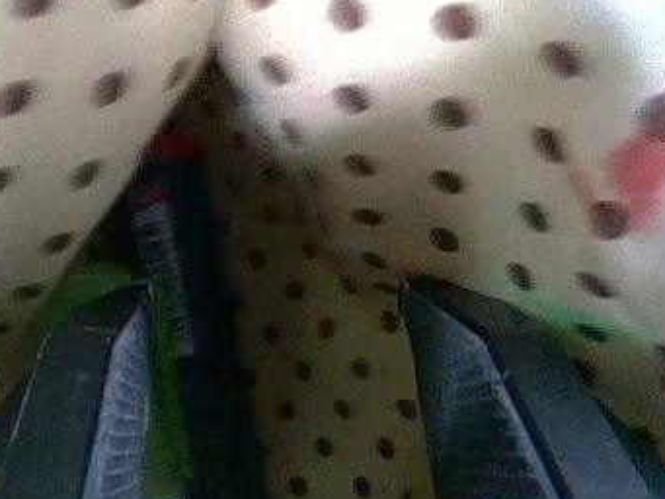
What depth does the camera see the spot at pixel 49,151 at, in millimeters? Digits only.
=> 75
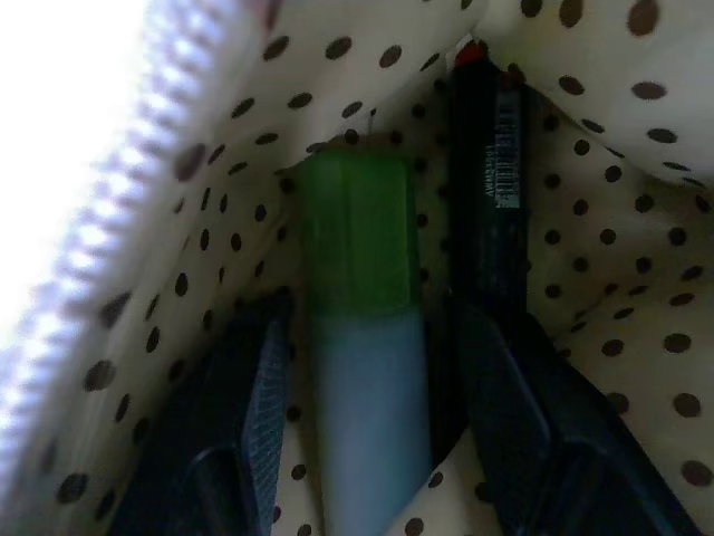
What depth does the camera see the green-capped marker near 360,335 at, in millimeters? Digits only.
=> 93
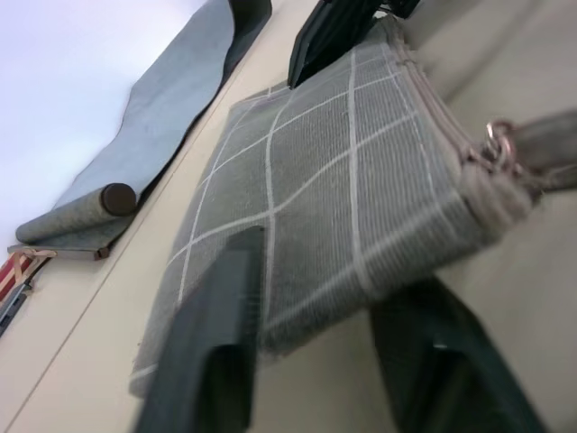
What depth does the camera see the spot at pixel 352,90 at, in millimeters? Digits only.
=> 143
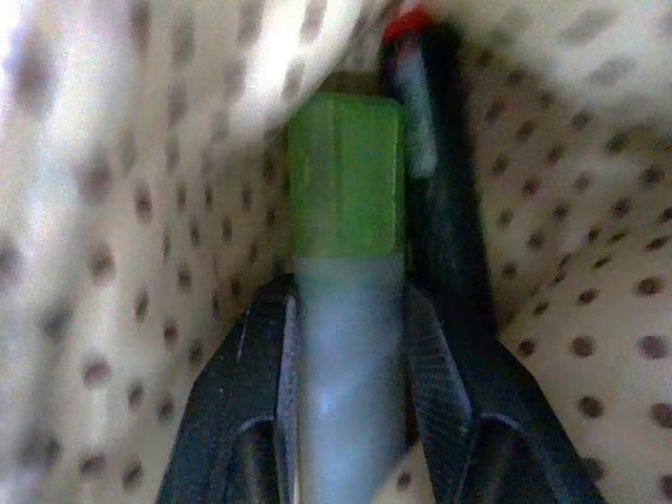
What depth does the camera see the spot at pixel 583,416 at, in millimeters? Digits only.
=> 69
